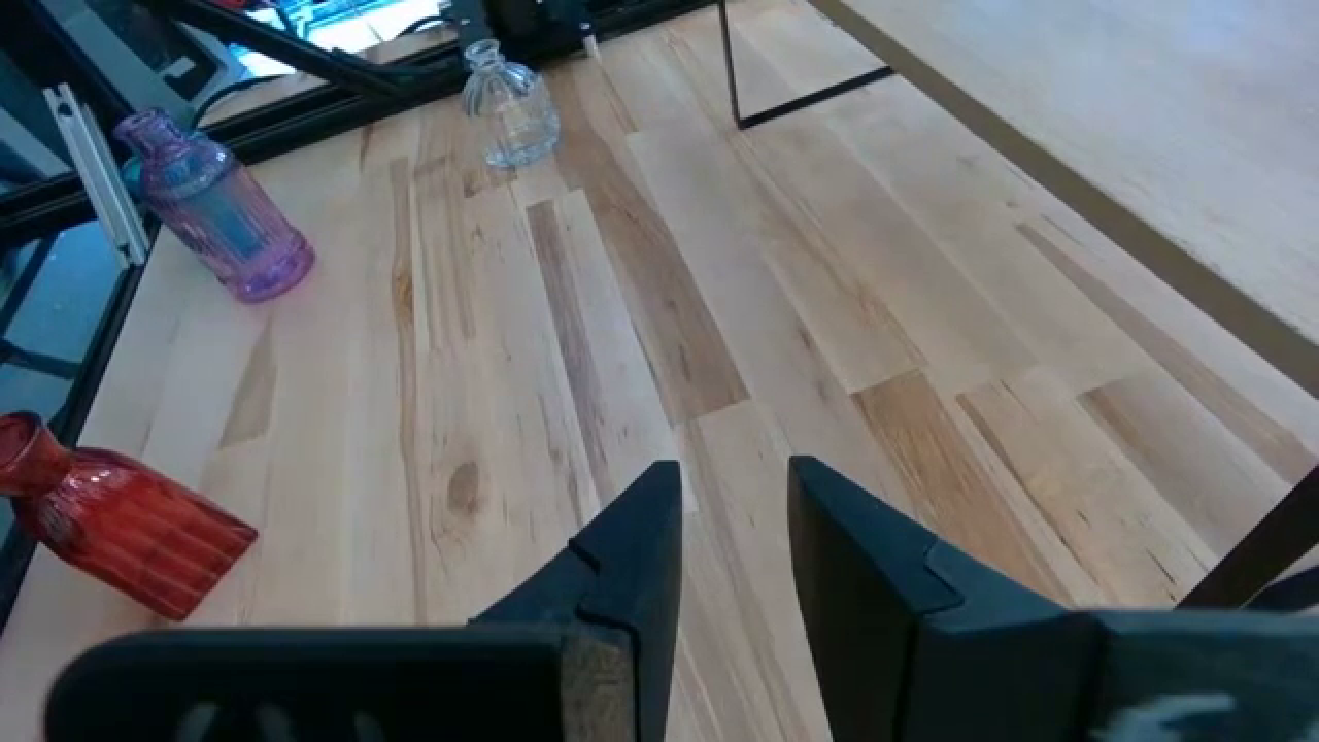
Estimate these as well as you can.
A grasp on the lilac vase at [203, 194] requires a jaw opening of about 6.2 centimetres.
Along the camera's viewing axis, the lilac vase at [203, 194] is 42.8 centimetres out.
